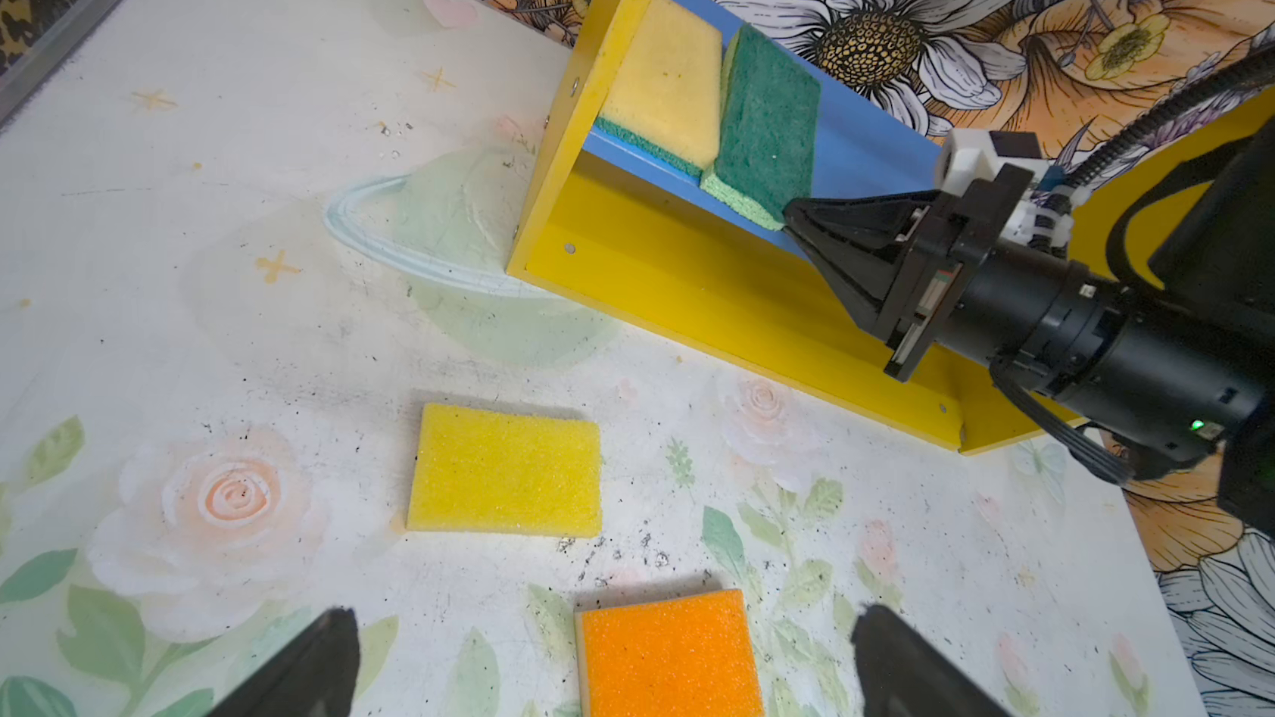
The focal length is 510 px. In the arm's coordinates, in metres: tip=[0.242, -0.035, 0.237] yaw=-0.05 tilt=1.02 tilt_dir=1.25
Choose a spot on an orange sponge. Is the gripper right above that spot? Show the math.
Orange sponge: at (668, 674)
Going straight down, the gripper lands at: (437, 649)
Gap right in the image ≈ 0.132 m
Gap up in the image ≈ -0.014 m
Image right, in the arm's axes = (cos(yaw), sin(yaw)) = (cos(-0.05), sin(-0.05)) = (0.999, -0.050)
Image up, in the arm's axes = (-sin(yaw), cos(yaw)) = (0.050, 0.999)
Move = gap right × image right + gap up × image up = 0.132 × (0.999, -0.050) + (-0.014) × (0.050, 0.999) = (0.131, -0.021) m
New position = tip + move = (0.242, -0.035) + (0.131, -0.021) = (0.373, -0.056) m
Distance to move = √(0.131² + (-0.021)²) = 0.133 m
Lined up (within 0.02 m)? 0.133 ≥ 0.02, so no
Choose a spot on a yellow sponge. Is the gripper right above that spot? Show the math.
Yellow sponge: at (505, 472)
Going straight down, the gripper lands at: (437, 649)
Gap right in the image ≈ 0.025 m
Gap up in the image ≈ 0.087 m
Image right, in the arm's axes = (cos(yaw), sin(yaw)) = (cos(-0.05), sin(-0.05)) = (0.999, -0.050)
Image up, in the arm's axes = (-sin(yaw), cos(yaw)) = (0.050, 0.999)
Move = gap right × image right + gap up × image up = 0.025 × (0.999, -0.050) + 0.087 × (0.050, 0.999) = (0.029, 0.086) m
New position = tip + move = (0.242, -0.035) + (0.029, 0.086) = (0.271, 0.051) m
Distance to move = √(0.029² + 0.086²) = 0.091 m
Lined up (within 0.02 m)? 0.091 ≥ 0.02, so no
